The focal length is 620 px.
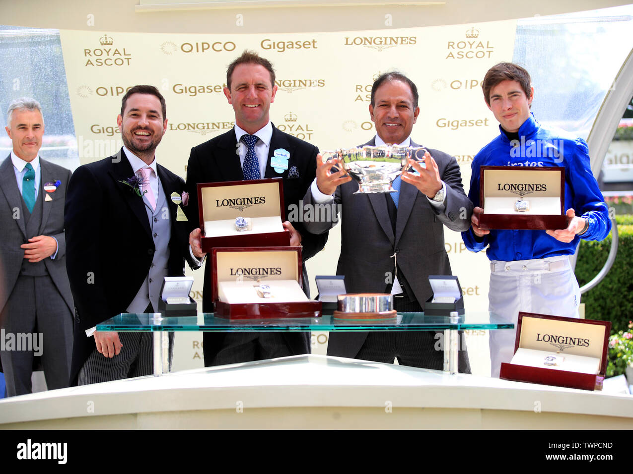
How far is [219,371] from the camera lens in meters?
2.50

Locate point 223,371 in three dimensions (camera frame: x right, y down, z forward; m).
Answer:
(-0.37, 0.54, 2.49)

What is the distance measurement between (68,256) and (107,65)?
203cm

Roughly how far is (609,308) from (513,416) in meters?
6.93

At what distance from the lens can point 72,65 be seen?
483cm

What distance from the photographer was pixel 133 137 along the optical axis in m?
3.58

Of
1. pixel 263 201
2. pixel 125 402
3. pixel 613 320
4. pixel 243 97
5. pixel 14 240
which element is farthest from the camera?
pixel 613 320

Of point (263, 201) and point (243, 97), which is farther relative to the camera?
point (243, 97)

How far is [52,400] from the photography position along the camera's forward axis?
225cm

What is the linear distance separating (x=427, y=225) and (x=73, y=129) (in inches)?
121

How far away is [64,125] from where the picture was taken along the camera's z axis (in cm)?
499

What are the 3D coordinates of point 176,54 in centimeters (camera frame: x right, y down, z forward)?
(-108, -141, 479)

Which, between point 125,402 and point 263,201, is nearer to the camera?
point 125,402

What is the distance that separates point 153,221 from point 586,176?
2.37 m

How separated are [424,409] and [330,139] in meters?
3.00

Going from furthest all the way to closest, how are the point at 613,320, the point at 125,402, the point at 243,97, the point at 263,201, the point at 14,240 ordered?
1. the point at 613,320
2. the point at 14,240
3. the point at 243,97
4. the point at 263,201
5. the point at 125,402

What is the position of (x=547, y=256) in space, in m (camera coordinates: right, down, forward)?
(1.22, 0.10, 3.28)

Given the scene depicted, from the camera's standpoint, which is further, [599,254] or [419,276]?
[599,254]

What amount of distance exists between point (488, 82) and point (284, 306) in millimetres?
1820

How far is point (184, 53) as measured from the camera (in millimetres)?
4786

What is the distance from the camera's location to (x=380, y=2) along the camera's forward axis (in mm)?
4642

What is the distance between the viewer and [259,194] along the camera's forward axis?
9.61 feet

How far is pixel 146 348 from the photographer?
3.46 m
